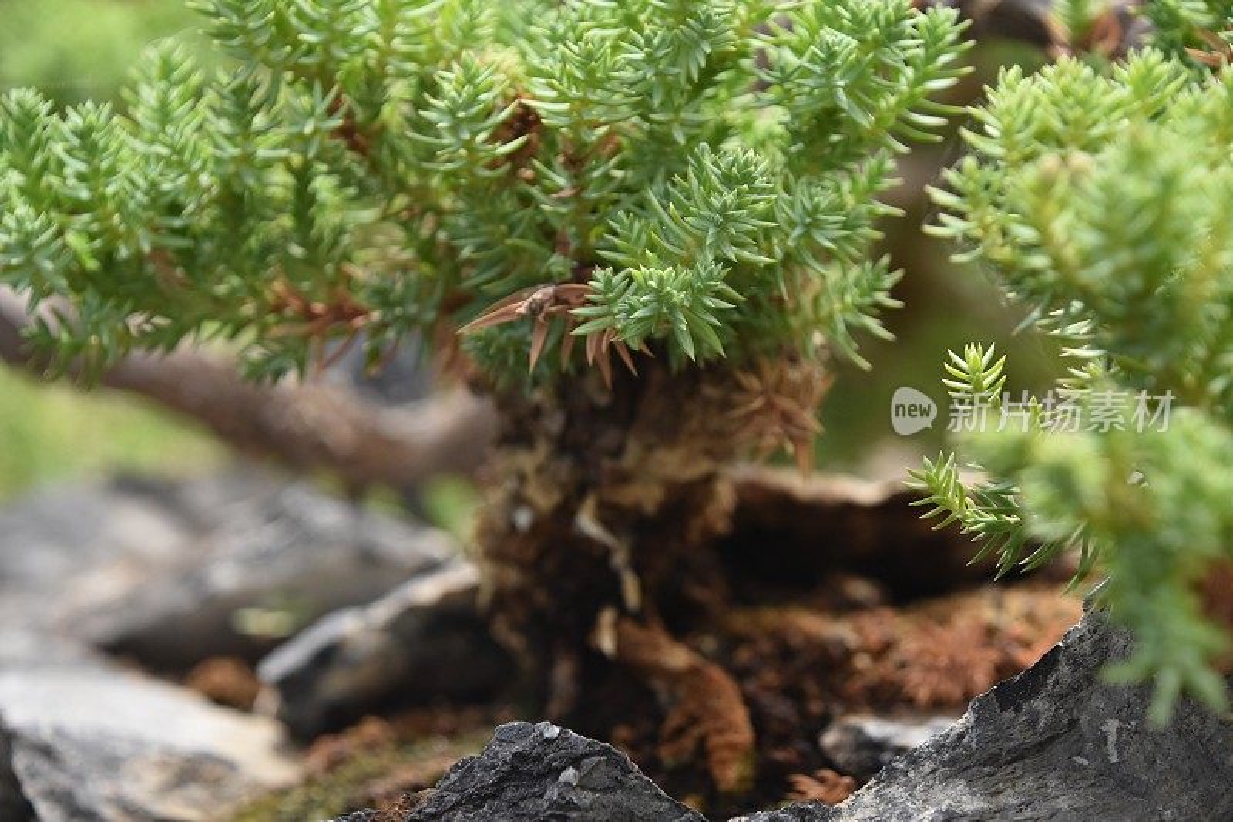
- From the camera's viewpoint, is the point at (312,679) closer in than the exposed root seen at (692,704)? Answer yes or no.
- no
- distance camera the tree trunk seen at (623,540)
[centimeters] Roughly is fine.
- 25 cm
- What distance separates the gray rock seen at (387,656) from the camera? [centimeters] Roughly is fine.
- 29 cm
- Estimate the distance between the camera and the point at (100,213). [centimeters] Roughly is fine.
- 22 cm
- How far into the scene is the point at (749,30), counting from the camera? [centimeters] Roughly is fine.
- 21 cm
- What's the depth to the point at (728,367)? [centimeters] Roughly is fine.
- 23 cm
